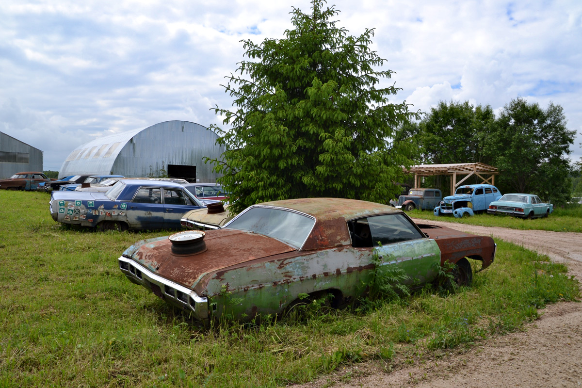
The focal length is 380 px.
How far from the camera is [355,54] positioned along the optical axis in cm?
773

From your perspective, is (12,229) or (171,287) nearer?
(171,287)

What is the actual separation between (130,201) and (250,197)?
11.7ft

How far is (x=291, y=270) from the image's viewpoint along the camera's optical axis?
12.1 feet

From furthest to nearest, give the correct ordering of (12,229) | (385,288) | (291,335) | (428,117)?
1. (428,117)
2. (12,229)
3. (385,288)
4. (291,335)

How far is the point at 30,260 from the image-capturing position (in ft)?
19.9

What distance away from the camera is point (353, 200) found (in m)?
5.30

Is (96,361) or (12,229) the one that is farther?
(12,229)

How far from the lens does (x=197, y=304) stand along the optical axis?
3178mm

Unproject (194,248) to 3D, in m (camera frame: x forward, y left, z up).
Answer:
(3.81, 0.96, -0.54)

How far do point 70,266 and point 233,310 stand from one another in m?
3.77

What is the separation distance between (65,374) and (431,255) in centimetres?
408

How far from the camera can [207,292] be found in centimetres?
323

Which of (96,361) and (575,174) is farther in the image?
(575,174)

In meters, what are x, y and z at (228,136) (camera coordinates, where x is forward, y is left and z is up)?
(7.86, 1.30, 1.20)

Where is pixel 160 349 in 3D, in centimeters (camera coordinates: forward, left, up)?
(322, 111, -132)

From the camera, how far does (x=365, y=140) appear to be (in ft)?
25.3

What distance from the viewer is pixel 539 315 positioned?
455cm

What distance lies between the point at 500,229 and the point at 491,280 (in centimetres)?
964

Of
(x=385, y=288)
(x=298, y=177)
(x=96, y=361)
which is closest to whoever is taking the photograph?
(x=96, y=361)

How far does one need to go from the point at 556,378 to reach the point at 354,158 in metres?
4.88

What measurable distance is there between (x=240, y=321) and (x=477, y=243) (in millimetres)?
3819

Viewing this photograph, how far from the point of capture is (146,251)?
4.18 m
